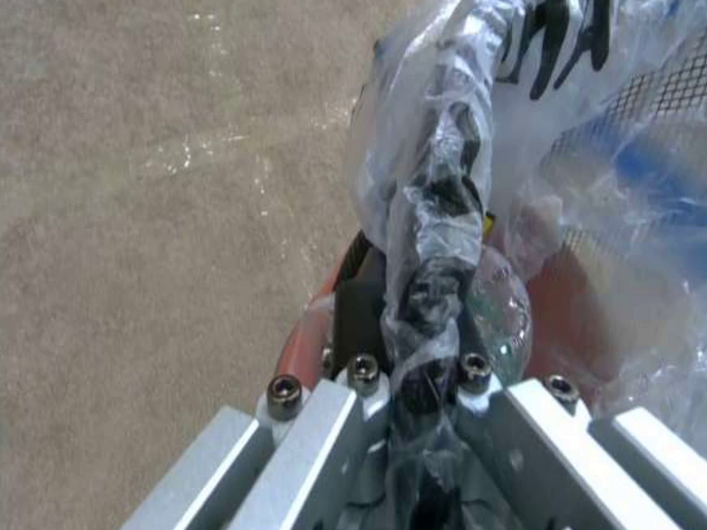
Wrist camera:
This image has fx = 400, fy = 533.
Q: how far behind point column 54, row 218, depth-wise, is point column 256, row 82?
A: With point column 54, row 218 set to zero depth, point column 256, row 82 sits at 17.3cm.
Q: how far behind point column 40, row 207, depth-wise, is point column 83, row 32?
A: With point column 40, row 207 set to zero depth, point column 83, row 32 sits at 9.4cm.
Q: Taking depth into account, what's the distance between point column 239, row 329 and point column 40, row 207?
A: Measured point to point, point column 239, row 329 and point column 40, row 207 are 24.7cm apart.
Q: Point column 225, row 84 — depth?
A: Point column 225, row 84 is at a depth of 60.9cm.
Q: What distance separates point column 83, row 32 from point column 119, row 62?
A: distance from point column 83, row 32 to point column 119, row 62 is roughly 5.5cm
